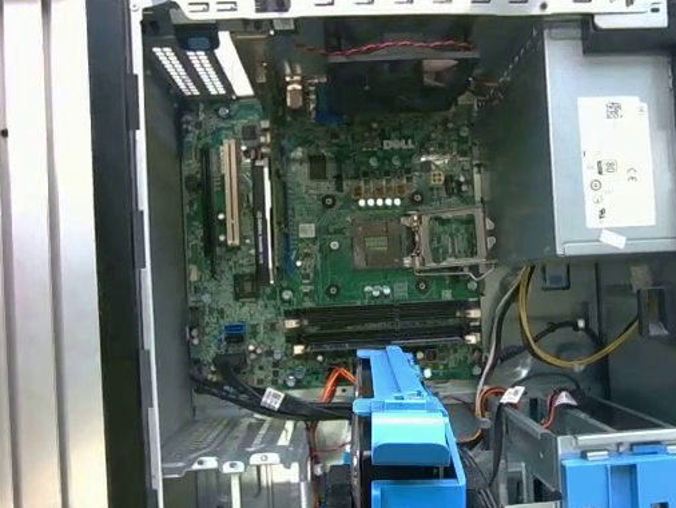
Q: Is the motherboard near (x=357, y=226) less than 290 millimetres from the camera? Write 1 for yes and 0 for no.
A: 0
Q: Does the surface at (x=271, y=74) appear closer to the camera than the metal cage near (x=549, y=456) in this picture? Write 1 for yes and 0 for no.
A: 0
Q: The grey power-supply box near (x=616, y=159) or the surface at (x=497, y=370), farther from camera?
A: the surface at (x=497, y=370)
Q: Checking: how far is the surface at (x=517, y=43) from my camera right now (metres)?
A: 0.339 metres
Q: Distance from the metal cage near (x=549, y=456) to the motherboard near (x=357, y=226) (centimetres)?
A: 23.1 centimetres
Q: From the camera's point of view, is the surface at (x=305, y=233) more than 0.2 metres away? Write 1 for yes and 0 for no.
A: 1
